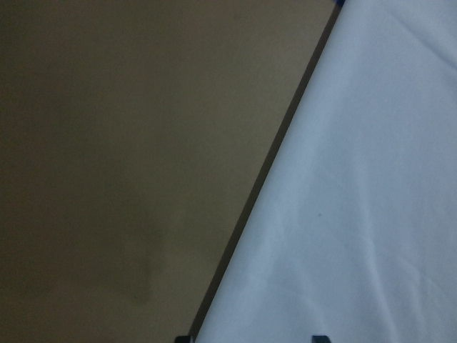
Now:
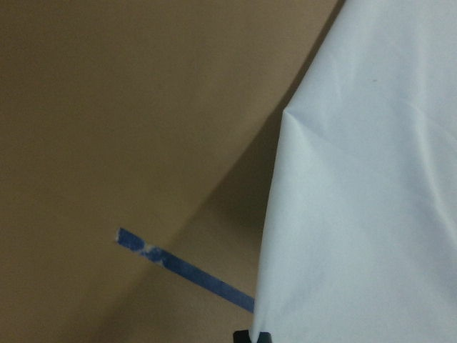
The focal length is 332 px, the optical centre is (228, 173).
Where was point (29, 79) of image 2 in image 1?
out of view
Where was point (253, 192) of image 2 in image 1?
out of view
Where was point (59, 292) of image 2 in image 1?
out of view
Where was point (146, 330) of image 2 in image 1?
out of view
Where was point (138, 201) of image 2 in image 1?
out of view
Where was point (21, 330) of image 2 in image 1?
out of view
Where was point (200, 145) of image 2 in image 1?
out of view
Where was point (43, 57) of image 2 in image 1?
out of view
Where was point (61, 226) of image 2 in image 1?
out of view
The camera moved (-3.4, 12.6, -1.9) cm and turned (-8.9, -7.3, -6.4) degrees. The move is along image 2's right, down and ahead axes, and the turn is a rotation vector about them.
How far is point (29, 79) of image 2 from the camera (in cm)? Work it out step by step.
Match in image 1: out of view, so can't triangulate
Estimated depth: about 19.0 cm
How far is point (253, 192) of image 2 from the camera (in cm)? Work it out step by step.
Match in image 1: out of view, so can't triangulate
Estimated depth: about 23.2 cm
